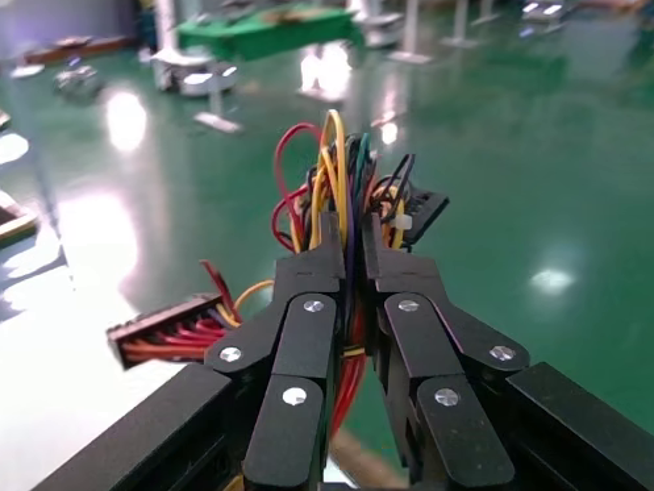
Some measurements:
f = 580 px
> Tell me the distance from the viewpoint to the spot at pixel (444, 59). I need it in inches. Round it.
Approx. 202 inches.
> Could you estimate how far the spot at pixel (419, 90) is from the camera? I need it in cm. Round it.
Approx. 441 centimeters.
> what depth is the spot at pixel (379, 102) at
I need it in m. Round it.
Approx. 4.19 meters.
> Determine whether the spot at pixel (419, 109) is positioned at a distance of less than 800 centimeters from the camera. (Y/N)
Y.
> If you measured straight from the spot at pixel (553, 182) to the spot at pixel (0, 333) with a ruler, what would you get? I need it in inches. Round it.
Approx. 105 inches.
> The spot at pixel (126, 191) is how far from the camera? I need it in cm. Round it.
Approx. 295 centimeters.
